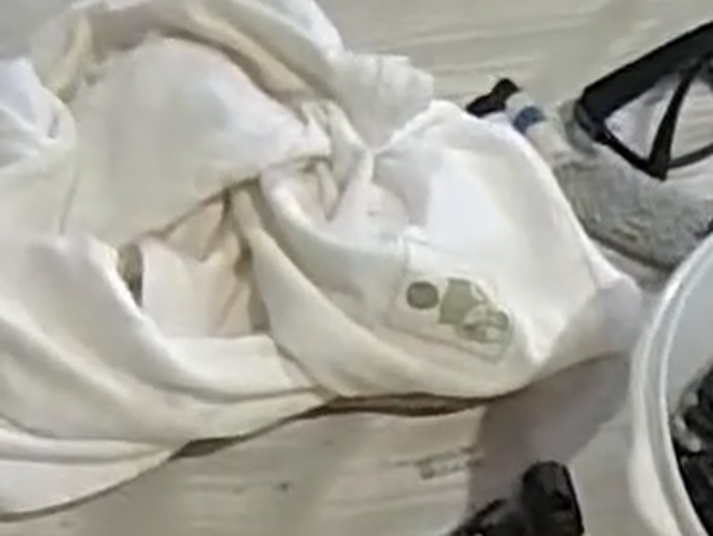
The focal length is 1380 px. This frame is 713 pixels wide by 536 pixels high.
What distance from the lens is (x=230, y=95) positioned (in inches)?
15.43

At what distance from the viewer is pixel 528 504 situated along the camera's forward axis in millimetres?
373

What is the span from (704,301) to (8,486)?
19.3 centimetres

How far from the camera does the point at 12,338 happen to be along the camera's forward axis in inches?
13.77

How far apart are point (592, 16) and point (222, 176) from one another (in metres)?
0.186

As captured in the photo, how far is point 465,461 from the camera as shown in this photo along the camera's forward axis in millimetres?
390

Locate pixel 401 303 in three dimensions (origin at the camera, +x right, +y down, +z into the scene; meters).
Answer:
(0.012, 0.010, 0.370)

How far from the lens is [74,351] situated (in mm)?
353

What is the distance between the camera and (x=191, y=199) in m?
0.380

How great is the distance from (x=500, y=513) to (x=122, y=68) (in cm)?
18.0

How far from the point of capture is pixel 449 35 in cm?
49.7

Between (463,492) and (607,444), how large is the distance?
0.156 feet

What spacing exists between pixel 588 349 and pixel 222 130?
12.3 centimetres

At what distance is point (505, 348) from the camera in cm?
37.8

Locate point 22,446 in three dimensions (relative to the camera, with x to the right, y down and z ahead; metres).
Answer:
(-0.085, 0.046, 0.351)

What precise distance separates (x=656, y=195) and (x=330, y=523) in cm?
15.1

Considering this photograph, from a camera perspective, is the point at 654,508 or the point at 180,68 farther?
the point at 180,68

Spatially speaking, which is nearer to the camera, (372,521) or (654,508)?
(654,508)

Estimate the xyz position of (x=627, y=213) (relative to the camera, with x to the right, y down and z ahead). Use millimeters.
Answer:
(86, -17, 439)

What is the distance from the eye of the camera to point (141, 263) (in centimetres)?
37.2
